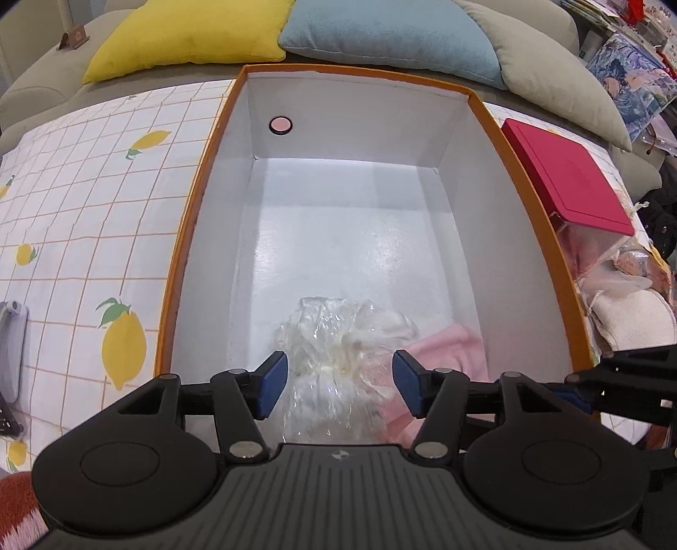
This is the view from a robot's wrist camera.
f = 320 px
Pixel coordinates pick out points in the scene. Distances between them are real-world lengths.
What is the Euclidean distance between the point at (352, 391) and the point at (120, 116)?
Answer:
0.496 m
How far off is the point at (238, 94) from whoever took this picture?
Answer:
0.207 m
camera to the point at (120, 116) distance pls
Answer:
0.343 m
